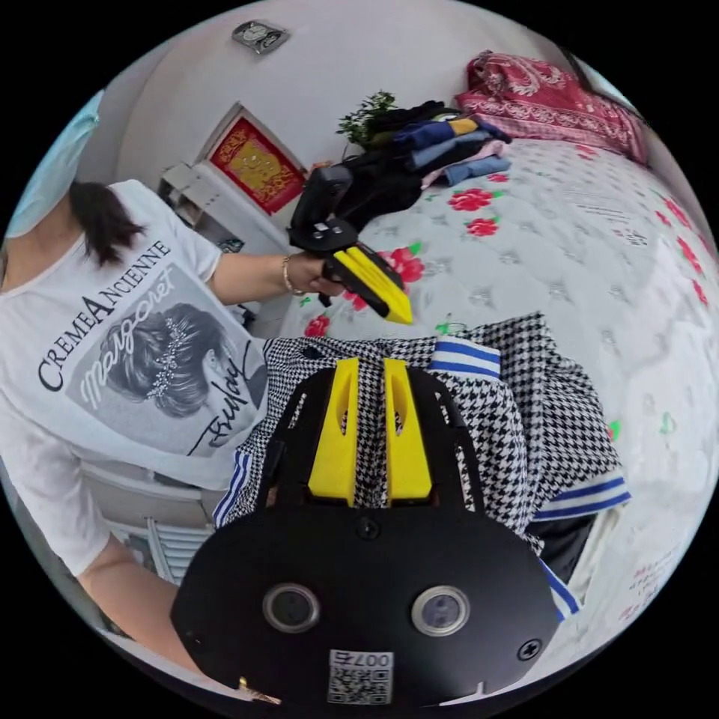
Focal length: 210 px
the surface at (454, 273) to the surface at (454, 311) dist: 8.2 centimeters.
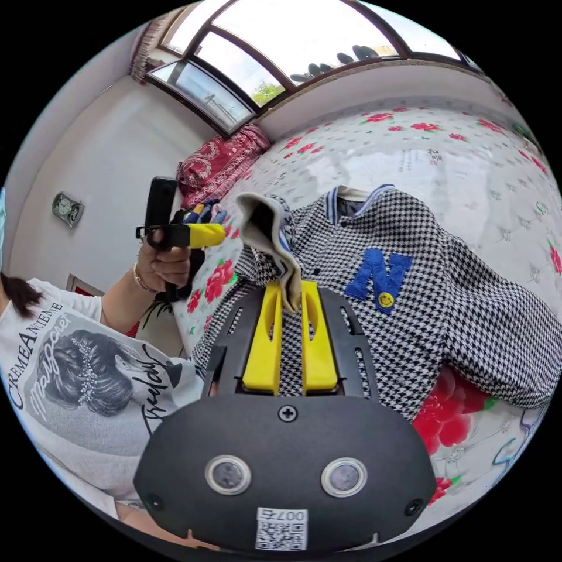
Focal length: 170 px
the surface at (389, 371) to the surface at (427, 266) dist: 16.5 centimeters.
